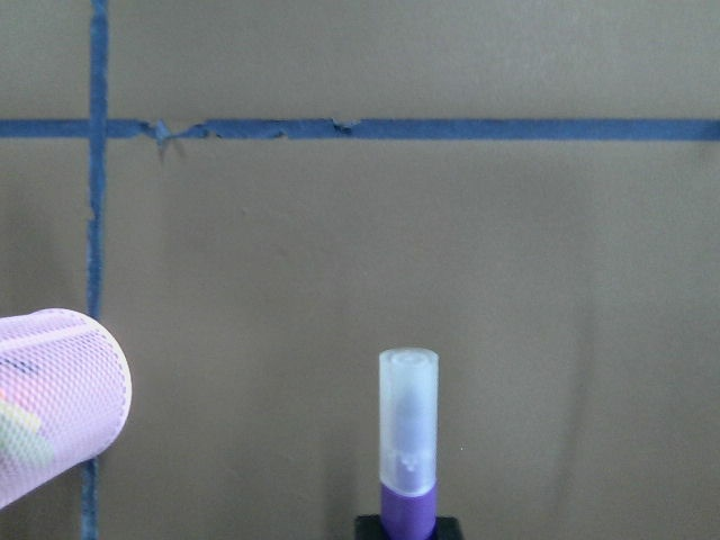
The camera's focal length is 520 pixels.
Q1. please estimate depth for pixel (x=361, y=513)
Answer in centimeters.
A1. Roughly 25.9 cm from the viewpoint.

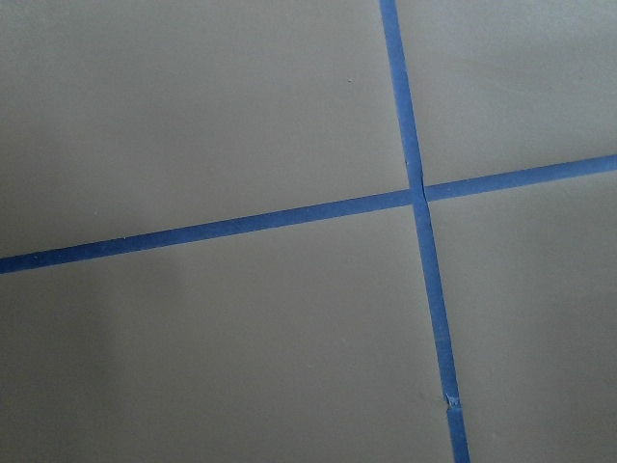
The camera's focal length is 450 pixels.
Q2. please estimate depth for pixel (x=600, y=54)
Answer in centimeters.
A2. Roughly 28.4 cm from the viewpoint.

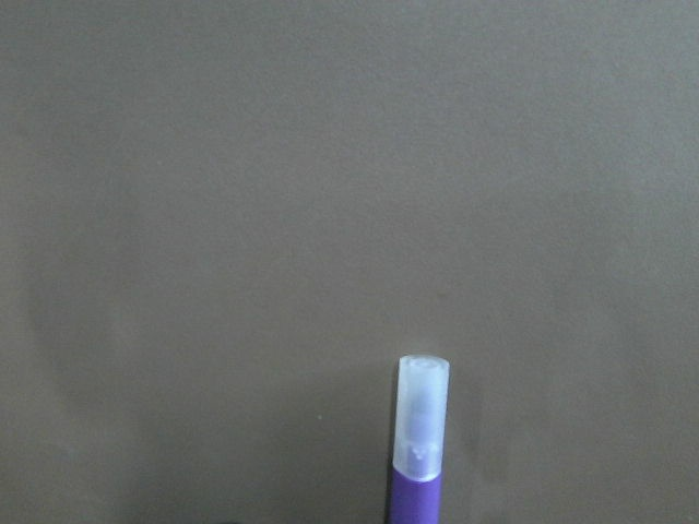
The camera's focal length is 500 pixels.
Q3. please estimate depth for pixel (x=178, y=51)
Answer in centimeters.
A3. Roughly 15.3 cm from the viewpoint.

